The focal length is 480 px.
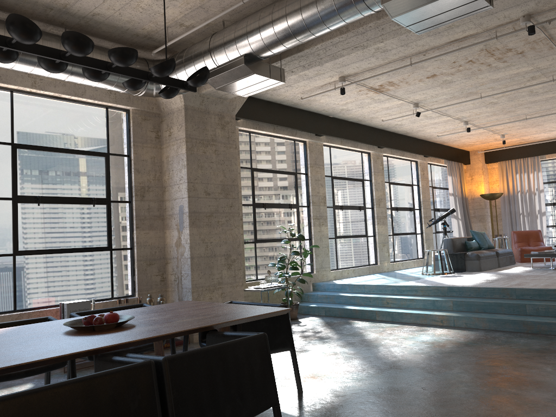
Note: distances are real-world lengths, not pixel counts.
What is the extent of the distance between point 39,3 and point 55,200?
7.13 ft

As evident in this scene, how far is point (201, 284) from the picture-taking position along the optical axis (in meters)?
6.41

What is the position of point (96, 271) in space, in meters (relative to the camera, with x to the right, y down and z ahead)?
(-2.28, 0.79, 6.05)

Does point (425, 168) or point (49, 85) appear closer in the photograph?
point (49, 85)

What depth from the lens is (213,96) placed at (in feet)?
22.0

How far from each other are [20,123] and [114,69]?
9.27 ft

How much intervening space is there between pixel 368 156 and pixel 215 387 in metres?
9.03

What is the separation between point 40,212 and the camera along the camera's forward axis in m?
5.63

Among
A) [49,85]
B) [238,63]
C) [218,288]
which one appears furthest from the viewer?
[218,288]

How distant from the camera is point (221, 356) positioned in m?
2.49

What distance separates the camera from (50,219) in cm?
570

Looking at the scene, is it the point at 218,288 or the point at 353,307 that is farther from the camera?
the point at 353,307

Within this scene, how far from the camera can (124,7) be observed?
5078 millimetres

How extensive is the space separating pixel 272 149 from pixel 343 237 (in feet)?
8.42

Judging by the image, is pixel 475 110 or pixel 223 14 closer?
pixel 223 14

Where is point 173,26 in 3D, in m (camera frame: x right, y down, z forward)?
(-1.21, -2.10, 5.57)

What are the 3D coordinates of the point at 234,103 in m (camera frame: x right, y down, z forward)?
(-0.63, -1.54, 7.04)

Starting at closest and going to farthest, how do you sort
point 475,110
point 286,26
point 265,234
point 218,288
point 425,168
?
1. point 286,26
2. point 218,288
3. point 265,234
4. point 475,110
5. point 425,168

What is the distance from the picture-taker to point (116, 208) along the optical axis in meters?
6.32

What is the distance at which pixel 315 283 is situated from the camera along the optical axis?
8.91m

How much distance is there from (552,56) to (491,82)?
3.71 feet

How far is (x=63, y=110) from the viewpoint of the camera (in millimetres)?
5917

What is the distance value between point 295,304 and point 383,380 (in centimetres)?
351
